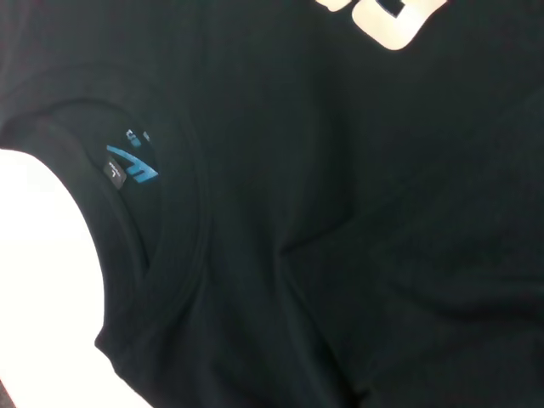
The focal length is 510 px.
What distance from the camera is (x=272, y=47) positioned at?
28.3 cm

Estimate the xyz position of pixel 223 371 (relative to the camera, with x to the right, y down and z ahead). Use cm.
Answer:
(-2.8, 8.5, 26.5)

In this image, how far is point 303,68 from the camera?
27.0 centimetres

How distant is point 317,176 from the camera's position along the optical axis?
25.6cm

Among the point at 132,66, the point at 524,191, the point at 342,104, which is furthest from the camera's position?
the point at 132,66

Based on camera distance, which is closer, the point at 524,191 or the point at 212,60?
the point at 524,191

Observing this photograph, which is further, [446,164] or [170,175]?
[170,175]

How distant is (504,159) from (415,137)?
0.040m

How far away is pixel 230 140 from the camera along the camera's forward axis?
0.288 metres

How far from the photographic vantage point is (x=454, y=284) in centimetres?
23.0

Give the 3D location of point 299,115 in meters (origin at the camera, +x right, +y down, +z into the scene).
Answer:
(0.012, -0.047, 0.267)

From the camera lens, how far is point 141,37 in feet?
1.053

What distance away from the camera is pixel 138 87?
0.316 meters

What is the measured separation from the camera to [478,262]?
227 millimetres

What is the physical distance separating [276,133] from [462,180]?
0.098 meters

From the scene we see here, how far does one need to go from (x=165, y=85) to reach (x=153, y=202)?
7.1 centimetres

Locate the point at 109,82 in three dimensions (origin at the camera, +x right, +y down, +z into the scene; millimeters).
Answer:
(-105, -76, 323)

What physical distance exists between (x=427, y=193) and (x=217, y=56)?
0.145 m

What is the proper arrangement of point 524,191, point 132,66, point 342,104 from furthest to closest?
point 132,66, point 342,104, point 524,191

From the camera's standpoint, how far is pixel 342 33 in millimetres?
266

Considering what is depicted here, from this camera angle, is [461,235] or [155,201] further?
[155,201]

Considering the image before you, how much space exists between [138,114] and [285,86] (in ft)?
0.315
